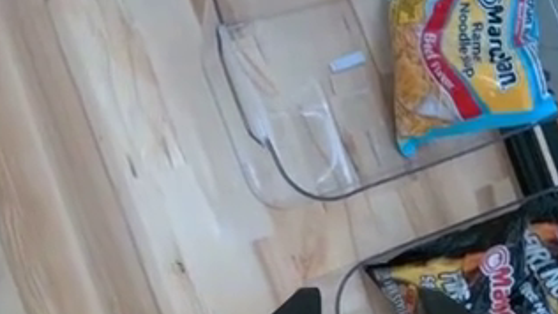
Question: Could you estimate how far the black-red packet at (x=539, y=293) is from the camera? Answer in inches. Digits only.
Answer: 15.3

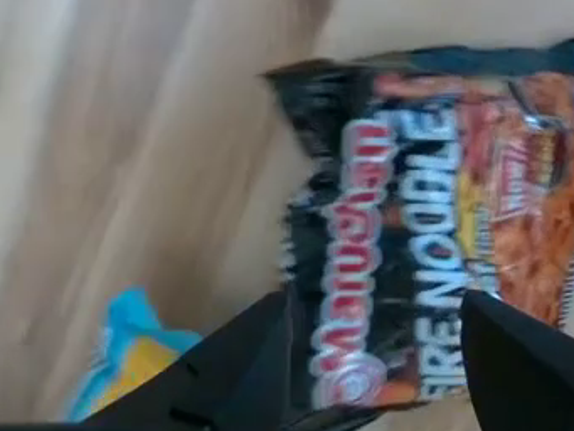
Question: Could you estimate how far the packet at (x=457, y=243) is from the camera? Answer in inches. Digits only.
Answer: 6.7

